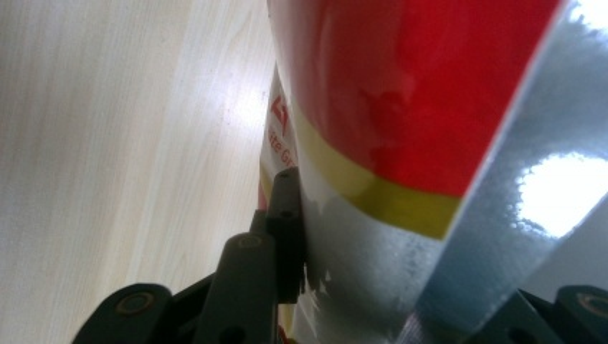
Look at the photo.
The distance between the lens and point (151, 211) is 24.5 cm.
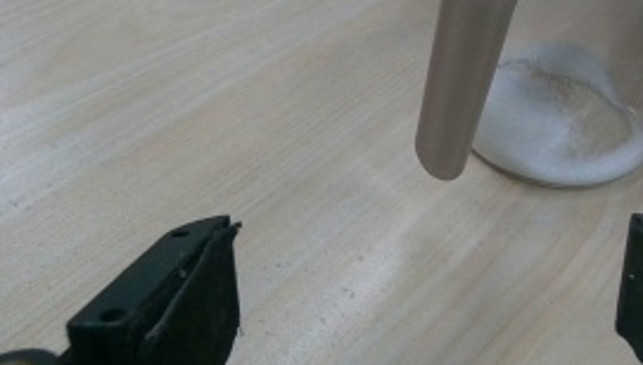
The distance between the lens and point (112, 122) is 20.3 cm.
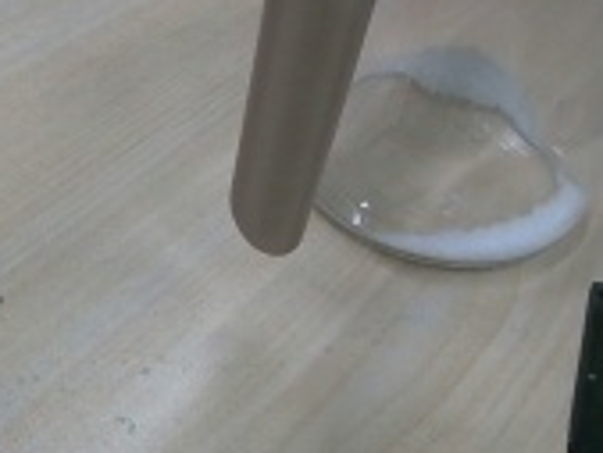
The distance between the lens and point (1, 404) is 14.4 cm.
